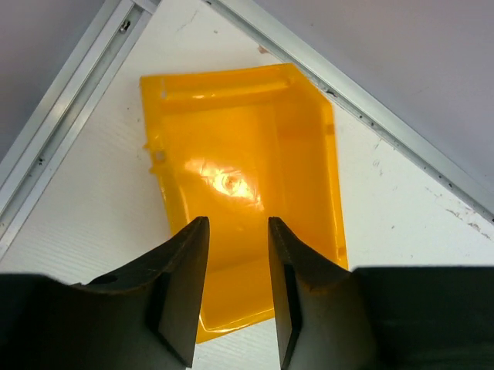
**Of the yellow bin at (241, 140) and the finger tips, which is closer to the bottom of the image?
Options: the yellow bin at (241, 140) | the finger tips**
the finger tips

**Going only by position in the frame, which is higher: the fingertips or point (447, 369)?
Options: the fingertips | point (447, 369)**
the fingertips

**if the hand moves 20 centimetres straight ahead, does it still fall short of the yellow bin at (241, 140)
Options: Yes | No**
No

